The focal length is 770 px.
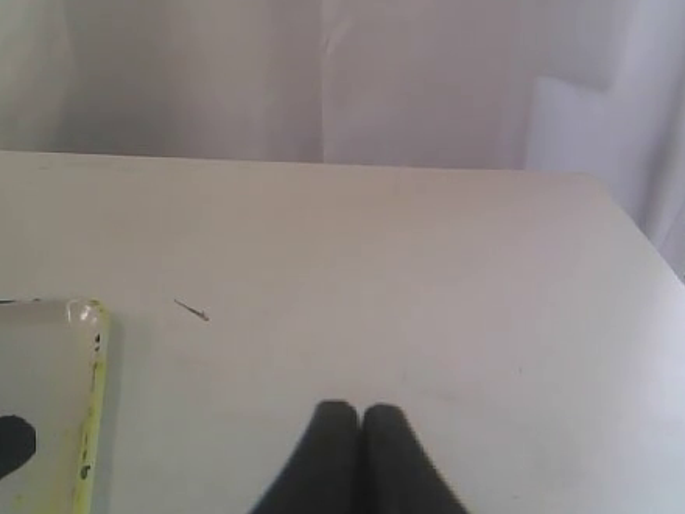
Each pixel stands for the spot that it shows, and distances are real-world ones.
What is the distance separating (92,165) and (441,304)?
15.28 inches

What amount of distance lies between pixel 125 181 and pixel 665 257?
528mm

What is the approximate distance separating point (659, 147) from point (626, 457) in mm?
425

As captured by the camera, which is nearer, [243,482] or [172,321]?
[243,482]

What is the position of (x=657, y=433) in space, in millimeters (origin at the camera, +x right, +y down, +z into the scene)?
(168, 94, 409)

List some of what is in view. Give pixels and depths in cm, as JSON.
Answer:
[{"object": "tray", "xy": [83, 436], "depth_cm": 40.4}]

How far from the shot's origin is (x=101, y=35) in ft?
2.326

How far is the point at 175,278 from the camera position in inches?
21.64

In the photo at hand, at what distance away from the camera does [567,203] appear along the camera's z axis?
66.9 centimetres

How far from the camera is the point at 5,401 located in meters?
0.429

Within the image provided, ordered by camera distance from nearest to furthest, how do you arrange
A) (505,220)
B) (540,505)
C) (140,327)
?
1. (540,505)
2. (140,327)
3. (505,220)

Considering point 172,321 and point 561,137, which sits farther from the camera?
point 561,137

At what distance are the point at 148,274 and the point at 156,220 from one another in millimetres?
91

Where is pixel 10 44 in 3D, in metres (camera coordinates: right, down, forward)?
(-0.306, -0.196, 0.719)

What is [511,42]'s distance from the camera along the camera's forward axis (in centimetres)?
69.1

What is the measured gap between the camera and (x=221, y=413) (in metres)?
0.421

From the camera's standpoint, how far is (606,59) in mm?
694

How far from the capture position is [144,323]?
499 mm
